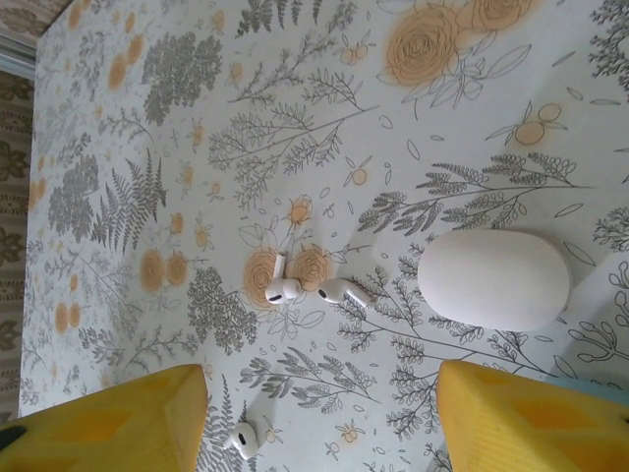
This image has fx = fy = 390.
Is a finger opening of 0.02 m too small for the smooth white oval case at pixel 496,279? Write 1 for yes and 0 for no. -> 1
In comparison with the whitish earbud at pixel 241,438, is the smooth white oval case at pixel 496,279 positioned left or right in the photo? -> right
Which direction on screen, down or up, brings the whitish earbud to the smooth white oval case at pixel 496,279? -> up
